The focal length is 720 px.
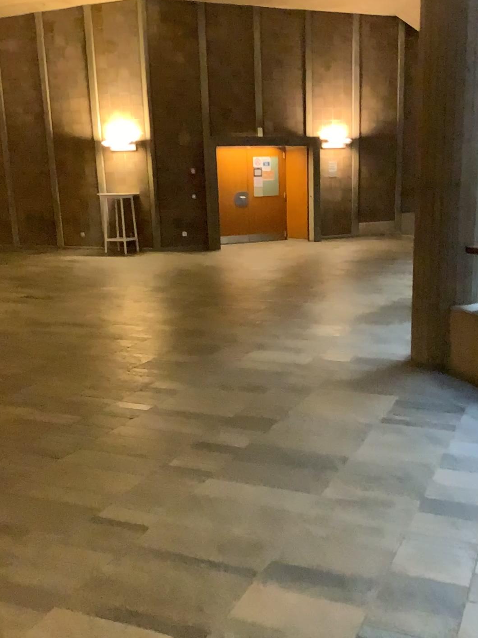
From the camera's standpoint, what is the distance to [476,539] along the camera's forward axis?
2890mm

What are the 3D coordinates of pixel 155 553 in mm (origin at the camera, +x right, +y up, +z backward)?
(-340, -957, -2904)

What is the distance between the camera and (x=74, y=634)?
2395 mm

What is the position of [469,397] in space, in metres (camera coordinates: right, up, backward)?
(1.55, -0.53, -4.75)

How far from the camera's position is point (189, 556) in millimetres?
2869

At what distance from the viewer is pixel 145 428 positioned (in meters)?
4.38

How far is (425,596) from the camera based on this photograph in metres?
2.51

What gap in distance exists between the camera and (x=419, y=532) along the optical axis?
9.75 feet

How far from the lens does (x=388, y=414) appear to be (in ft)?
14.6

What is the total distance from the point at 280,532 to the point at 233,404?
1751 mm

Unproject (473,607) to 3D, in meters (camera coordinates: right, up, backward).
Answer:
(0.82, -1.01, -2.44)

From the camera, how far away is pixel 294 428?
428 centimetres

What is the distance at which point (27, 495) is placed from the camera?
3.48 metres
